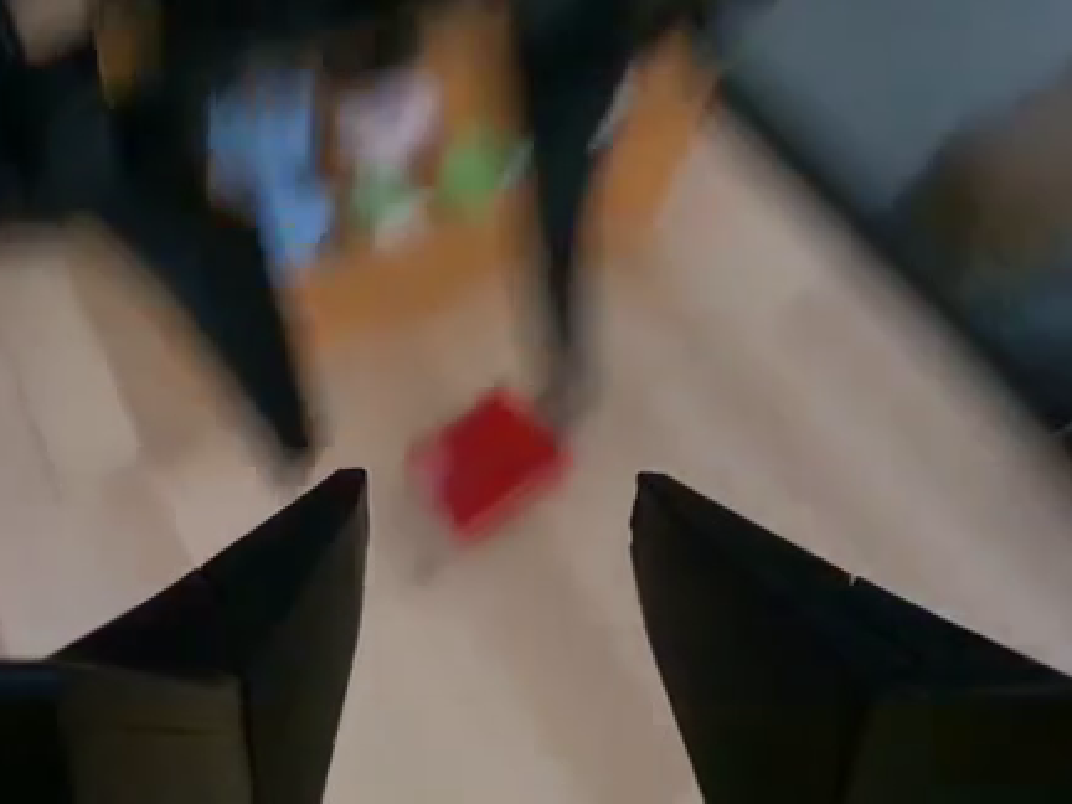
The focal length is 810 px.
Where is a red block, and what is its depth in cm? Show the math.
Position in the image: (487, 457)
Opposite edges: (440, 507), (537, 418)
Apparent size = sqrt((537 - 440)^2 + (507 - 418)^2) = 132 px
Physical size: about 5.4 cm
Depth = focal length * physical size / apparent size = 810 * 5.4 / 132 = 33.1 cm
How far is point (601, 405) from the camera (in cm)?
35.8
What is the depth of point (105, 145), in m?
0.14
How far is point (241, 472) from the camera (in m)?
0.37
